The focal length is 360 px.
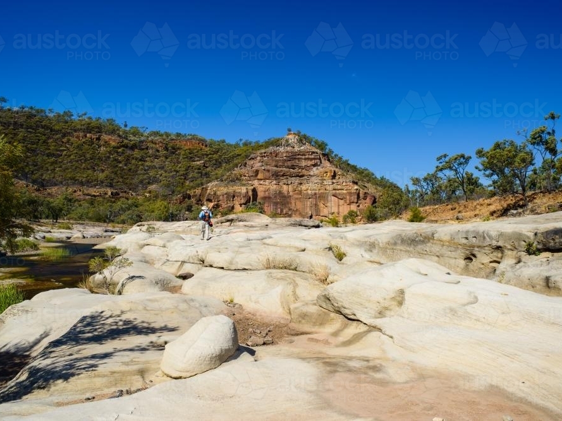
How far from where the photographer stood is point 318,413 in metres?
4.49

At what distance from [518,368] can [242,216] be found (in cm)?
3670

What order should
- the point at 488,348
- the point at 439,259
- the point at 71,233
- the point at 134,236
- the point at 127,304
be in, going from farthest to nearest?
the point at 71,233 → the point at 134,236 → the point at 439,259 → the point at 127,304 → the point at 488,348

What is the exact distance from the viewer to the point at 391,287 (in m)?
8.23

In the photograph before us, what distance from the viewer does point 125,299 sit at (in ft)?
33.3

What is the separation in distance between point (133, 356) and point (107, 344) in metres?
1.08

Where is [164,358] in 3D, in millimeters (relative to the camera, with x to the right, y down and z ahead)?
(-2022, 2574, 6277)

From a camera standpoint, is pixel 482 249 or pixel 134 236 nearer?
pixel 482 249

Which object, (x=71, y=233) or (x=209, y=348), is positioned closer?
(x=209, y=348)

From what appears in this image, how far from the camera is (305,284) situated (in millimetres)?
11587

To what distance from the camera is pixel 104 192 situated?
258ft

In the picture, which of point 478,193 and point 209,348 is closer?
point 209,348

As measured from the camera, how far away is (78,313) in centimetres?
983

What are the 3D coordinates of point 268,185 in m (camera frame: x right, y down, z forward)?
(-2.62, -5.15, 75.57)

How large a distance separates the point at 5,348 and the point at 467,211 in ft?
106

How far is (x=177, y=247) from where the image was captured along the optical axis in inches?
724

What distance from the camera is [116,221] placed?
62.4m

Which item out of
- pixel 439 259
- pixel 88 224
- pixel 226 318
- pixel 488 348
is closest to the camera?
pixel 488 348

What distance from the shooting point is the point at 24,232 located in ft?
24.2

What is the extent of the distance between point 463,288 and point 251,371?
4.69 m

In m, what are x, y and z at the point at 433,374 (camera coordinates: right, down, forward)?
(2.40, 2.58, 5.61)

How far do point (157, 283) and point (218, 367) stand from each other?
8.74 metres

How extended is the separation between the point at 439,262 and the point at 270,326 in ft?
19.2
